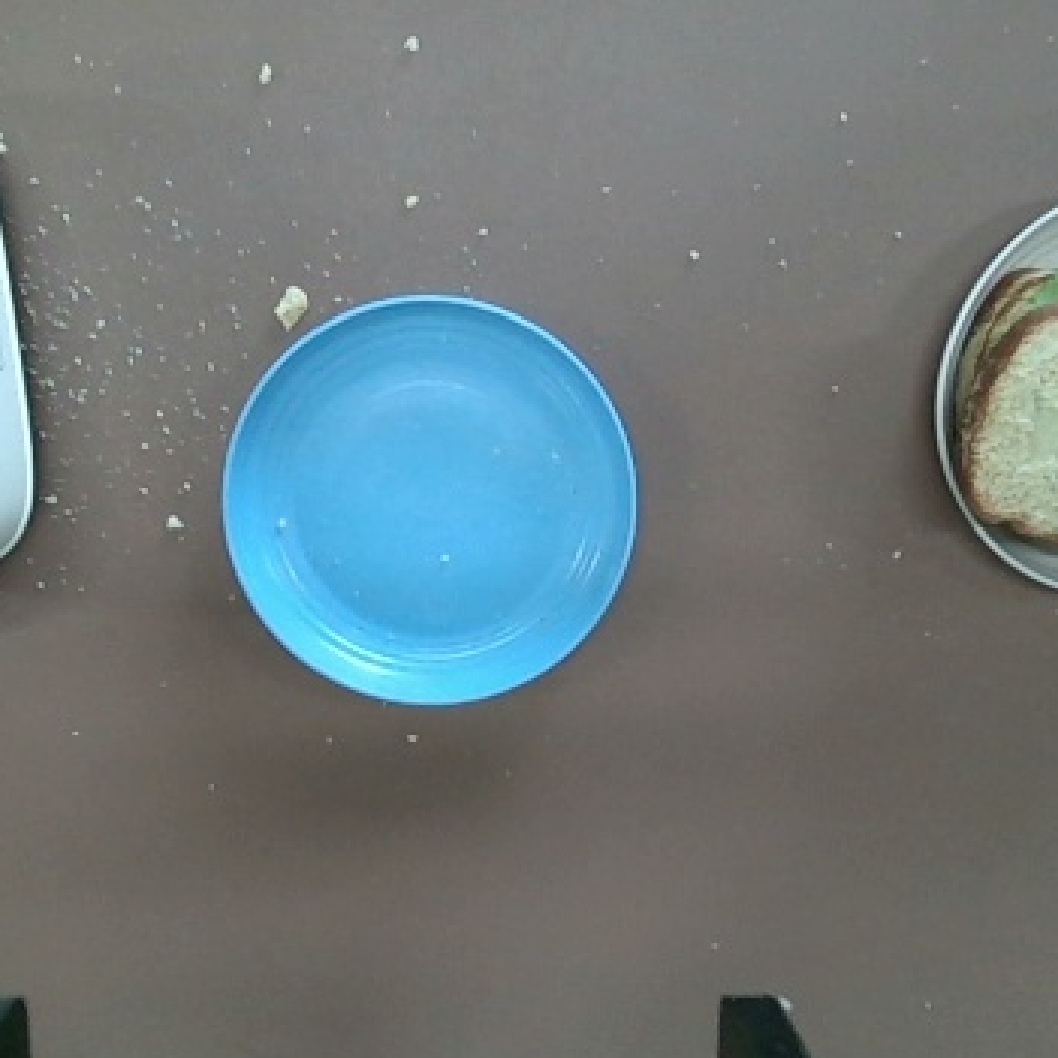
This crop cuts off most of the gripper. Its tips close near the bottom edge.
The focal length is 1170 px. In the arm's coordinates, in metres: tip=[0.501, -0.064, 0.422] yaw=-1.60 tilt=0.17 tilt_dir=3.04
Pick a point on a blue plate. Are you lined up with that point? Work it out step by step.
Blue plate: at (432, 477)
Spot straight below the gripper: (441, 488)
Offset right in the picture ≈ -0.004 m
Offset up in the picture ≈ 0.005 m
Picture right, in the arm's axes = (cos(yaw), sin(yaw)) = (cos(-1.60), sin(-1.60)) = (-0.029, -1.000)
Picture up, in the arm's axes = (-sin(yaw), cos(yaw)) = (1.000, -0.029)
Move = offset right × picture right + offset up × picture up = -0.004 × (-0.029, -1.000) + 0.005 × (1.000, -0.029) = (0.005, 0.004) m
New position = tip + move = (0.501, -0.064) + (0.005, 0.004) = (0.506, -0.060) m
Length of the move = √(0.005² + 0.004²) = 0.006 m
Lined up (within 0.02 m)? 0.006 < 0.02, so yes
